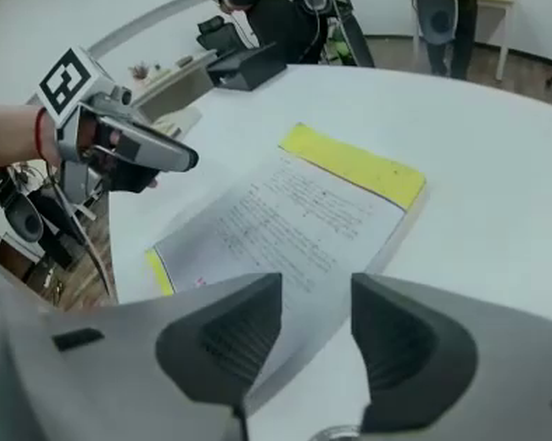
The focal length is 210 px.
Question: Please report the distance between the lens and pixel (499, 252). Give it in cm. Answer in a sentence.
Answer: From the lens, pixel (499, 252) is about 11.7cm away.

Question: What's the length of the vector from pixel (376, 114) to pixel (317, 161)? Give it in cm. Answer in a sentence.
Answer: The actual distance between pixel (376, 114) and pixel (317, 161) is close to 13.2cm.

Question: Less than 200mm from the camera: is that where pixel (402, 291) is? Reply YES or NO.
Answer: YES

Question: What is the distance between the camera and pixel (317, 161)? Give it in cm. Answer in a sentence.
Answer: The camera is separated from pixel (317, 161) by 23.3cm.

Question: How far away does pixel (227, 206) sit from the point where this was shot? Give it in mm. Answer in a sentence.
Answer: The distance between the lens and pixel (227, 206) is 253mm.

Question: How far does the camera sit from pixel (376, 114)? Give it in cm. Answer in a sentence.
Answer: In camera coordinates, pixel (376, 114) has a depth of 25.7cm.

